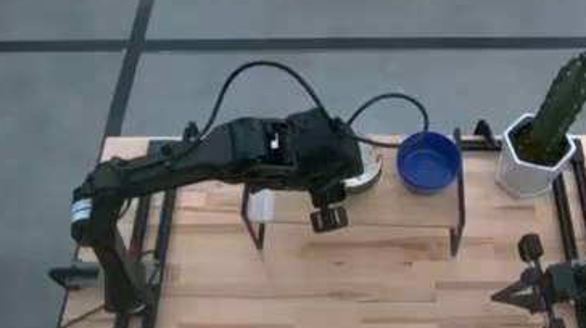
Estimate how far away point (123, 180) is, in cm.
63.3
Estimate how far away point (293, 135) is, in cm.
63.2
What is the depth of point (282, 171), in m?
0.624
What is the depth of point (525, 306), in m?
0.876
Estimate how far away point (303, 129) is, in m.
0.623
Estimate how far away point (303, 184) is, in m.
0.709
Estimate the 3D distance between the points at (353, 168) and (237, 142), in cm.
17.3
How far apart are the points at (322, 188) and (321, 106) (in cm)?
12.2
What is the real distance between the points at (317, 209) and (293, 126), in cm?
13.1
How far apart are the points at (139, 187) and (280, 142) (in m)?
0.183
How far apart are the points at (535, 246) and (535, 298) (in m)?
0.087
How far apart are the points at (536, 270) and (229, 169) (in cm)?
54.1
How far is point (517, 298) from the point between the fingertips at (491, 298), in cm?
4.2
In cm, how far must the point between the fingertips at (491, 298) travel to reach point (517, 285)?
4.8
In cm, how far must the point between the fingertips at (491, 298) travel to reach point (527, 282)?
6.4
